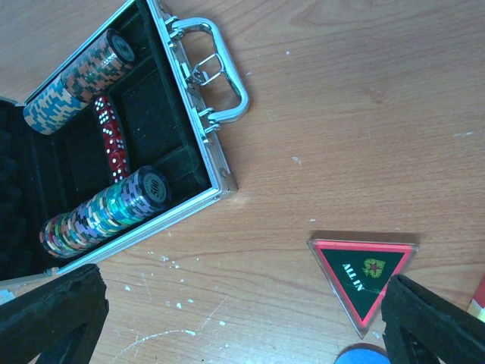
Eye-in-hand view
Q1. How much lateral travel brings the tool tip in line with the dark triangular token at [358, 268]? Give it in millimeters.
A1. right by 74

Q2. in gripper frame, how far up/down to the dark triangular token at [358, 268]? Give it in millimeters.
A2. down by 69

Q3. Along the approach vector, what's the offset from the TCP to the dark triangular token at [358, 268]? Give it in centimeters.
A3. 7.7

